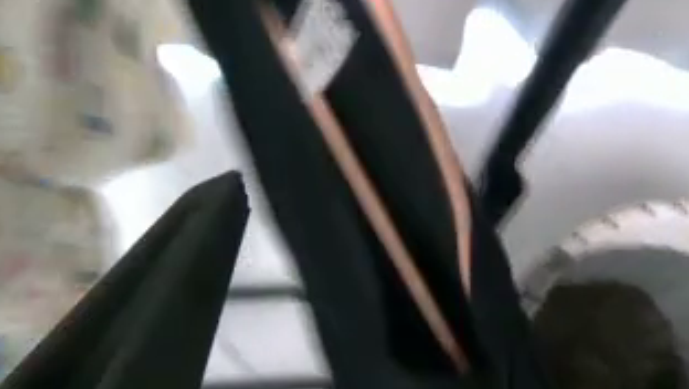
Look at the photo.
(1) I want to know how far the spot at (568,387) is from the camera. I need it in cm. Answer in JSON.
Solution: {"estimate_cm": 99.4}
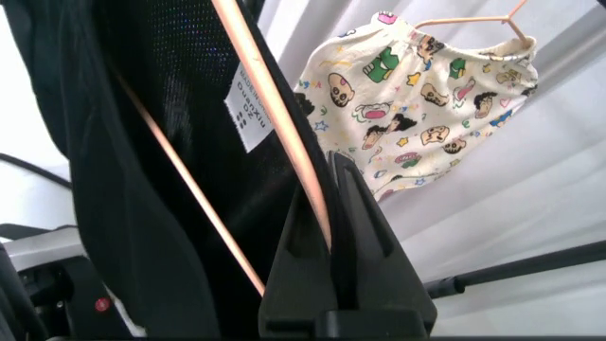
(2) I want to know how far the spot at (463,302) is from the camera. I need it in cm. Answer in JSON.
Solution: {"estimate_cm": 107.3}
